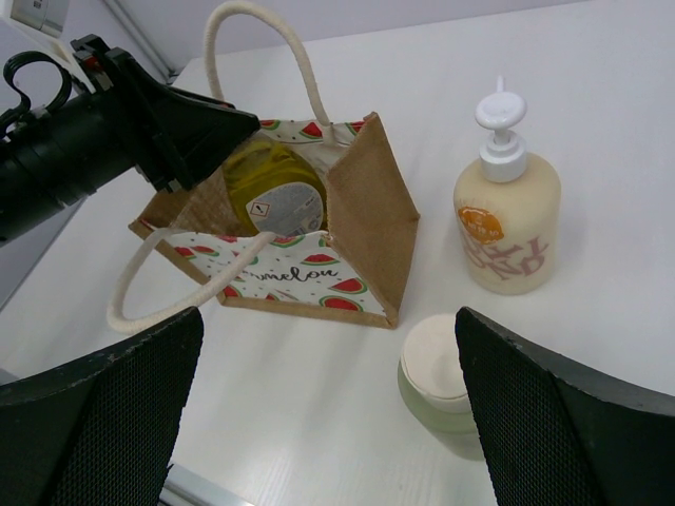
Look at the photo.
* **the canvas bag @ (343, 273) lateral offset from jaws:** 0.9 centimeters right
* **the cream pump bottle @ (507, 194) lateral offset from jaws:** 12.3 centimeters right
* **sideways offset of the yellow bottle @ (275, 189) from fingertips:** 5.4 centimeters left
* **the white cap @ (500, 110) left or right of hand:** right
